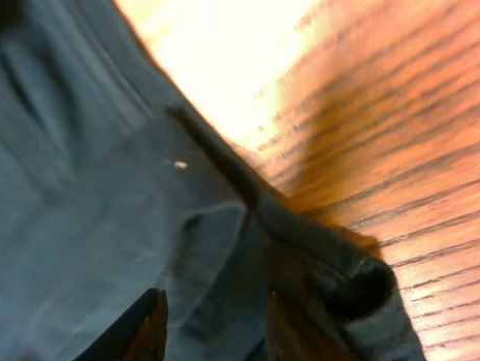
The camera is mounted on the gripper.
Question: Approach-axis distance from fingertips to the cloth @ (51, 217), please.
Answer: The along-axis distance from the fingertips to the cloth @ (51, 217) works out to 1.4 inches.

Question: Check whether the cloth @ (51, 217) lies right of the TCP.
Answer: No.

